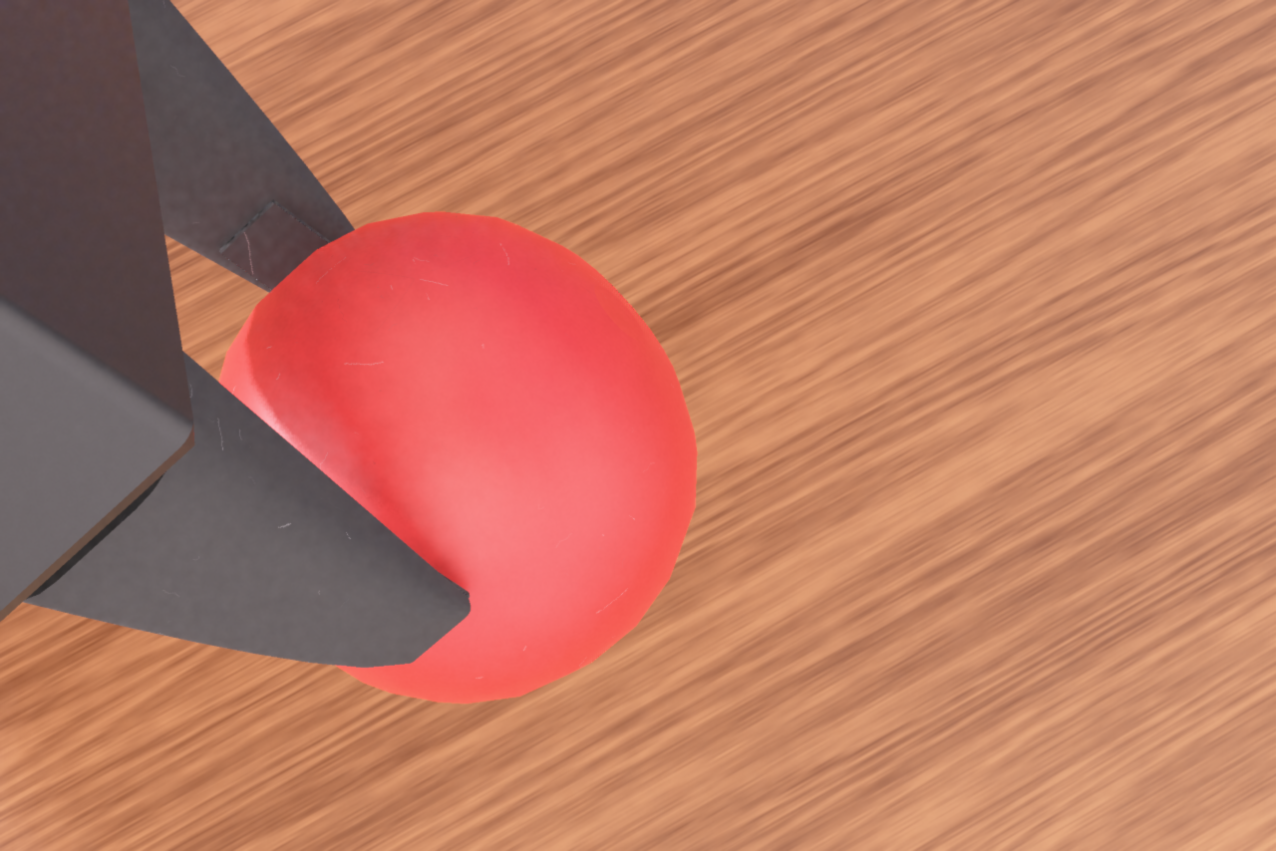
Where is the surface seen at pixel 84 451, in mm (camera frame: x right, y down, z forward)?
(-61, 3, 299)

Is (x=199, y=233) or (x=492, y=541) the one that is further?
(x=199, y=233)

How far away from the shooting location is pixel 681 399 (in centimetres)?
40.8

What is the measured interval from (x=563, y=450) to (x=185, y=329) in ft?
3.203

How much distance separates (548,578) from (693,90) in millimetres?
1001

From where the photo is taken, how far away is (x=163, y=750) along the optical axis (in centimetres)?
126.6

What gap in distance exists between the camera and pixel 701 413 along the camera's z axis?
51.64 inches

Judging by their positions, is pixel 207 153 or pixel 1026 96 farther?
pixel 1026 96

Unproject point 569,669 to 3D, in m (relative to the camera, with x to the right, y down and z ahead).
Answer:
(-0.010, 0.036, 0.404)

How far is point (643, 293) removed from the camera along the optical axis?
1.333 m

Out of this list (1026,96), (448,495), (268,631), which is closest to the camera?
(268,631)

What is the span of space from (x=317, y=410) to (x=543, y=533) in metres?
0.036

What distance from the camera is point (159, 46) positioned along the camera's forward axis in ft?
1.336

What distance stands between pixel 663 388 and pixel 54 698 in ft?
3.037

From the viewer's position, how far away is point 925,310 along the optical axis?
1325mm

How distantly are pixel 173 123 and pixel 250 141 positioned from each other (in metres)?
0.013

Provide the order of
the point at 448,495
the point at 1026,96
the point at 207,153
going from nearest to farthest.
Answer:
the point at 448,495
the point at 207,153
the point at 1026,96

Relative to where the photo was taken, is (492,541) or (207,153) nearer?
(492,541)

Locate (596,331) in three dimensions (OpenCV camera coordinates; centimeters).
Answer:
(-0.6, -1.4, 39.4)

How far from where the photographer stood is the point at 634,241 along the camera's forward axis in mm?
1342

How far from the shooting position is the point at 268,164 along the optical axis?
42.2 cm

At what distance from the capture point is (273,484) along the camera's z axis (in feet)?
1.102

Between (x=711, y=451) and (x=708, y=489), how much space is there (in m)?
0.019
